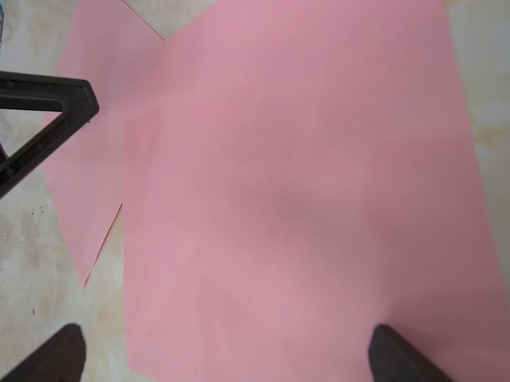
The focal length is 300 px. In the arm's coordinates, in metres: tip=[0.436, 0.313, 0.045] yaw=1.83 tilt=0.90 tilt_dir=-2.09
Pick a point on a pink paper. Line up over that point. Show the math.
Pink paper: pixel (305, 212)
Spot straight below the gripper: (281, 321)
Error right in the picture ≈ 0.012 m
Error up in the picture ≈ 0.040 m
Picture right, in the arm's axes = (cos(yaw), sin(yaw)) = (cos(1.83), sin(1.83)) = (-0.256, 0.967)
Picture up, in the arm's axes = (-sin(yaw), cos(yaw)) = (-0.967, -0.256)
Move = error right × picture right + error up × picture up = 0.012 × (-0.256, 0.967) + 0.040 × (-0.967, -0.256) = (-0.042, 0.001) m
Target = tip + move = (0.436, 0.313) + (-0.042, 0.001) = (0.394, 0.314) m
Distance to move = √((-0.042)² + 0.001²) = 0.042 m
Lined up already (within 0.02 m)? 0.042 ≥ 0.02, so no
